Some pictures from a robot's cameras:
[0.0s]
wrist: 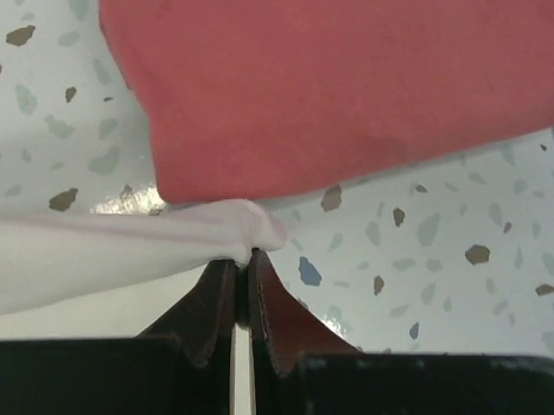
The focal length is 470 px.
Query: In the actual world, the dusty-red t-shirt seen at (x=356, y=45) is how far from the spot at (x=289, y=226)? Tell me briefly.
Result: That's roughly 12.3 centimetres.
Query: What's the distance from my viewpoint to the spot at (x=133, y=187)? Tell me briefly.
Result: Close to 29.0 centimetres.
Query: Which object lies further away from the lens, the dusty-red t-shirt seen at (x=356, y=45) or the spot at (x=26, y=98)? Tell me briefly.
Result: Farther: the spot at (x=26, y=98)
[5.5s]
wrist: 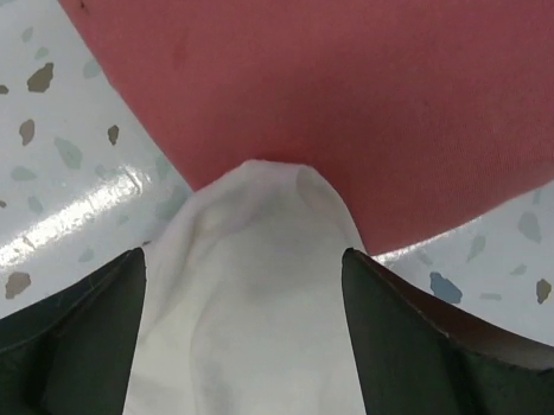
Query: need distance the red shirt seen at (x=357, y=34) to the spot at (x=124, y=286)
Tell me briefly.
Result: Estimated: 10.4 centimetres.
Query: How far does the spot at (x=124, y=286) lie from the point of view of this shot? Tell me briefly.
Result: The spot at (x=124, y=286) sits about 12.1 centimetres away.
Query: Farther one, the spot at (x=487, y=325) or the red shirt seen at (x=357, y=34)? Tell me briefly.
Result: It's the red shirt seen at (x=357, y=34).
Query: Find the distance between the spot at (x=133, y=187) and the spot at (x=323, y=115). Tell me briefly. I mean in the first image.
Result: They're about 13.1 centimetres apart.
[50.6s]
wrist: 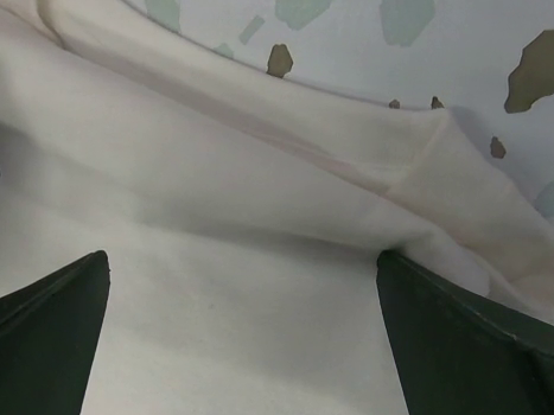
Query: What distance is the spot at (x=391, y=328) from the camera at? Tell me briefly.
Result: Its depth is about 13.9 centimetres.
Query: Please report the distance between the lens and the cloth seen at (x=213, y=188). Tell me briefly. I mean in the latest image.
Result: About 15.5 centimetres from the camera.
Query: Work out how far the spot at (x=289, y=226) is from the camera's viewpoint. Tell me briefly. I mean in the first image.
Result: Its depth is about 31.0 centimetres.
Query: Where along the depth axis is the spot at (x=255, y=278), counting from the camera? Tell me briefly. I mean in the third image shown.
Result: About 16.8 centimetres from the camera.
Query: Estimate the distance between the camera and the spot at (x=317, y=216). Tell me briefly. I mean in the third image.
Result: Somewhere near 14.7 centimetres.
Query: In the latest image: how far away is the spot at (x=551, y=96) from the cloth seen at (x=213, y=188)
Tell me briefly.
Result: About 9.9 centimetres apart.
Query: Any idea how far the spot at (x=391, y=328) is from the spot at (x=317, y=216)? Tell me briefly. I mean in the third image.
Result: Looks like 4.0 centimetres.
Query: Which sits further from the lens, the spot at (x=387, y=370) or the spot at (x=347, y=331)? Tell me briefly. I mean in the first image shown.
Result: The farther one is the spot at (x=347, y=331).
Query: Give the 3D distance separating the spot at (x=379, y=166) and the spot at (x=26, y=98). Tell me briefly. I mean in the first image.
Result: It's about 21.7 centimetres.
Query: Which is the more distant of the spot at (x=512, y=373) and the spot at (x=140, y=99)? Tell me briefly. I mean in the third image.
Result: The spot at (x=140, y=99), it's more distant.
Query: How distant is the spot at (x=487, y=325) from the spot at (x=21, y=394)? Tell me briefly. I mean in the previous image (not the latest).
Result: approx 8.1 centimetres
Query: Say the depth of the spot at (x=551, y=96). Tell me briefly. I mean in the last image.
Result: 12.2 centimetres from the camera.
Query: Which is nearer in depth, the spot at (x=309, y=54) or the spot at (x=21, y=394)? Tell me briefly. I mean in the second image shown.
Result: It looks like the spot at (x=21, y=394) is nearer.
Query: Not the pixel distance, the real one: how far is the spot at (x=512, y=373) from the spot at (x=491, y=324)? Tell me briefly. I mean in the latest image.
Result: Close to 1.3 centimetres.
